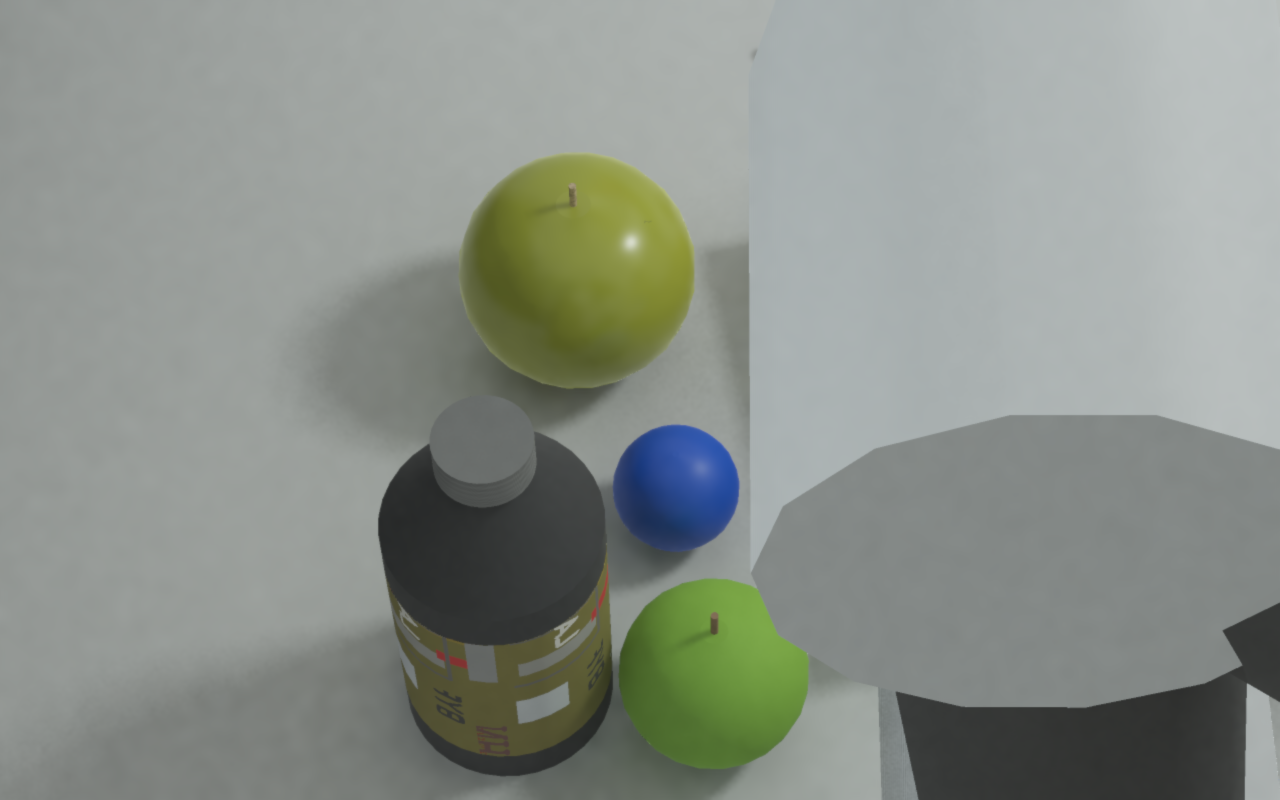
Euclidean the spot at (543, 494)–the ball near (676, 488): 4.4 inches
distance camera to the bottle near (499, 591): 31.5 inches
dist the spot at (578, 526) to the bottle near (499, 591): 1.2 inches
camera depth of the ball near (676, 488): 35.6 inches
